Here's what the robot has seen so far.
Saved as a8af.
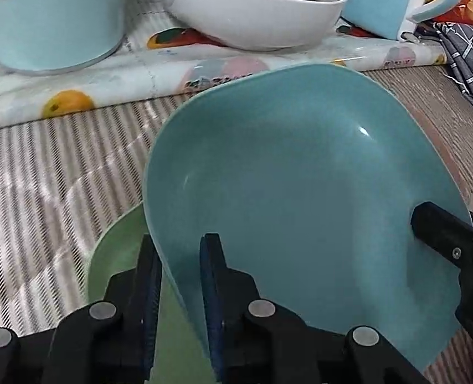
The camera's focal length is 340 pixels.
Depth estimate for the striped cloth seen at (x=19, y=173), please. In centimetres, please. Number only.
18.6
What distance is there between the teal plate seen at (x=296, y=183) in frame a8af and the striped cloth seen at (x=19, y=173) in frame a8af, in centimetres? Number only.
16.9
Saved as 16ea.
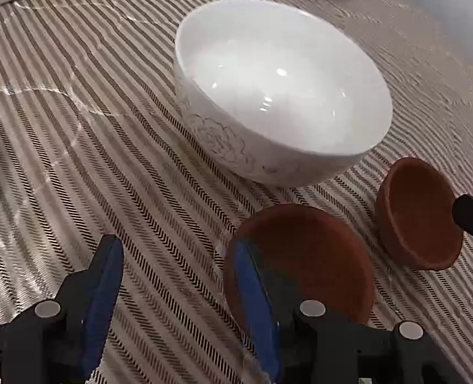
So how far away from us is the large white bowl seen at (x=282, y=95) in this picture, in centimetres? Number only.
21.7
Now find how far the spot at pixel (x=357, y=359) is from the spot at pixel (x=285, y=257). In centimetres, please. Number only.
9.4
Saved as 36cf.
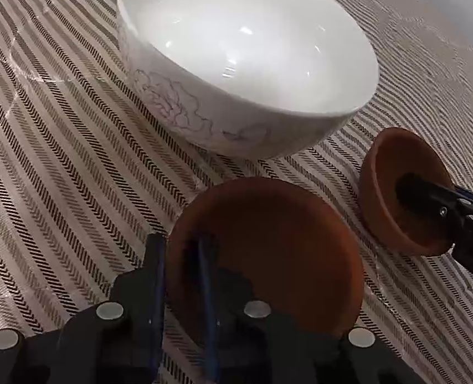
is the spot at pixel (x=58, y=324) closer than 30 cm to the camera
Yes
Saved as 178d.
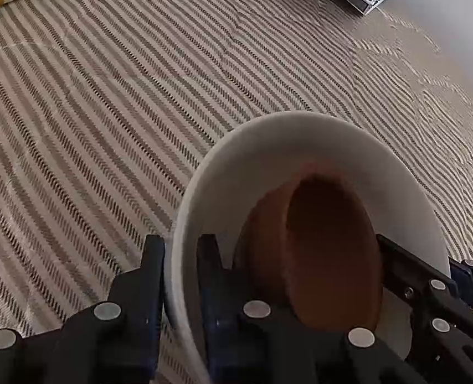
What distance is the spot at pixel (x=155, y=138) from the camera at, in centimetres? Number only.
17.1
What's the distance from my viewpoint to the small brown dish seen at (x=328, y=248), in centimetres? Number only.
13.4
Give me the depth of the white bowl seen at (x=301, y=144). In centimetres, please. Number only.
13.7
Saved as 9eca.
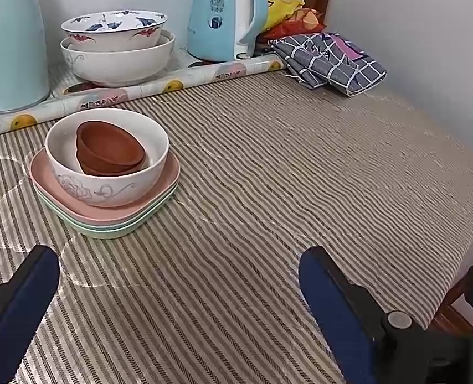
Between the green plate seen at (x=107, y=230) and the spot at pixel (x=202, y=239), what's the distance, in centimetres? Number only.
9.7
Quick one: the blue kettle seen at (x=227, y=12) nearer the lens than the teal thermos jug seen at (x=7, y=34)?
No
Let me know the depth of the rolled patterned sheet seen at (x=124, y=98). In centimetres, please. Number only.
48.0
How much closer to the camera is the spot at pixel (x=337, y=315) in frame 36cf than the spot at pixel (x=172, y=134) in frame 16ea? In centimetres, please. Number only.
7.8
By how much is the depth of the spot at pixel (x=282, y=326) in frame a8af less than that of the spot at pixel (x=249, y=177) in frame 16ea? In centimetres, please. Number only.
9.0
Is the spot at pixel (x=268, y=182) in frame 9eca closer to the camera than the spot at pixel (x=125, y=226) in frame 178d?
No
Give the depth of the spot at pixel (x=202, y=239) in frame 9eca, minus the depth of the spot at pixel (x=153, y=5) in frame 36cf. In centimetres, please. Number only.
20.3
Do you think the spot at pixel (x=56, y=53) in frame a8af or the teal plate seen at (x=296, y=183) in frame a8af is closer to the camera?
teal plate seen at (x=296, y=183) in frame a8af
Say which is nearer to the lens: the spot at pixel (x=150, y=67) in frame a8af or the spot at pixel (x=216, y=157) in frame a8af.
spot at pixel (x=216, y=157) in frame a8af
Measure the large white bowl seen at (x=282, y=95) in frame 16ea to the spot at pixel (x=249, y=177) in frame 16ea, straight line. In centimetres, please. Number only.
7.9
